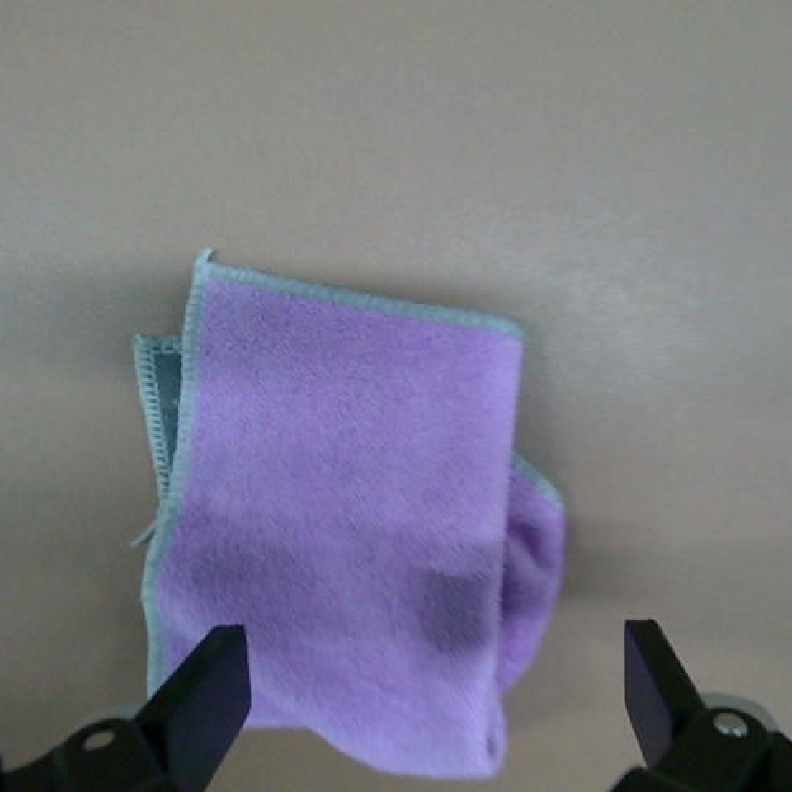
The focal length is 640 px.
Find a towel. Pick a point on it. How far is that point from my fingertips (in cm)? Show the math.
Where the fingertips would meet: pixel (439, 631), depth: about 16.4 cm
Towel: pixel (345, 505), depth: about 19.9 cm
Ahead = object depth - fingertip depth = 19.9 - 16.4 = 3.5 cm
Right of the fingertips: about -3.1 cm
Down from the fingertips: about -2.6 cm
Distance = sqrt(ahead^2 + right^2 + down^2) = sqrt(3.5^2 + (-3.1)^2 + (-2.6)^2) = 5.3 cm
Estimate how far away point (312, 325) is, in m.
0.193
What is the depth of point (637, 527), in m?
0.216
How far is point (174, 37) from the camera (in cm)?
19.0
